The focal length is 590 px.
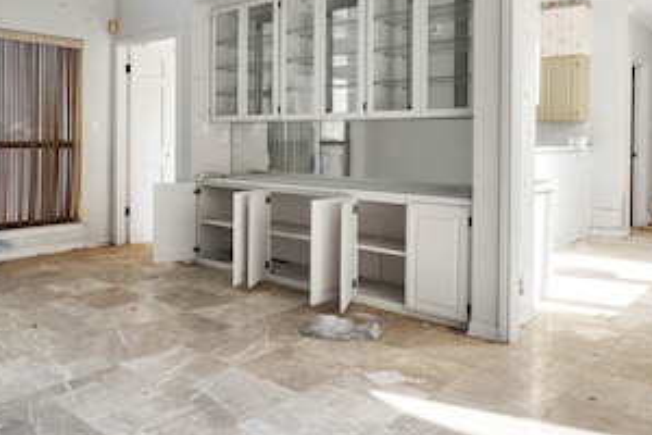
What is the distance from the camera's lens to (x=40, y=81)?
5.38 meters

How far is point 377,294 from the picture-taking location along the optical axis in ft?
14.6

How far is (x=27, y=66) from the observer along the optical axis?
5252 millimetres

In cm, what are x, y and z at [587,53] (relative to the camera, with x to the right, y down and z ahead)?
(307, -202, 754)

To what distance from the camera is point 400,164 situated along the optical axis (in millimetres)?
4965

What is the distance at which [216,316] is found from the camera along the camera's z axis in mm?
3991

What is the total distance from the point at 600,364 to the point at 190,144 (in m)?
3.59

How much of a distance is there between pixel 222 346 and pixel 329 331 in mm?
679

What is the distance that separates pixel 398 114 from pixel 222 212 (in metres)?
2.15

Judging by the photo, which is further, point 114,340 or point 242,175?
point 242,175

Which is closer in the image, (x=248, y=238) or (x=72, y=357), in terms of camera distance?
(x=72, y=357)

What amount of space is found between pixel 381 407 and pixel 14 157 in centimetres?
429

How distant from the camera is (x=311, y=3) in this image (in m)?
4.75

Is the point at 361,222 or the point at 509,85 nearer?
the point at 509,85

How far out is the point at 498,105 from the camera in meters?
3.67

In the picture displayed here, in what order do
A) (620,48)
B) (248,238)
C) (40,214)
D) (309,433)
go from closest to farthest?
(309,433) < (248,238) < (40,214) < (620,48)

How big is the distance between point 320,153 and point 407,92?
1.29 m

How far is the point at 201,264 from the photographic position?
545cm

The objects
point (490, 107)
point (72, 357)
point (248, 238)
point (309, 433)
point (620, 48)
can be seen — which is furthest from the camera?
point (620, 48)

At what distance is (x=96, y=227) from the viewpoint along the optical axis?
19.8 ft

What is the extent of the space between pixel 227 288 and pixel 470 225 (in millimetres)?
1917

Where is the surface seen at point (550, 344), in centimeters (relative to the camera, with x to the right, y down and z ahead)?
(127, 71, 384)

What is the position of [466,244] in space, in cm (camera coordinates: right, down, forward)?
(84, 15, 396)
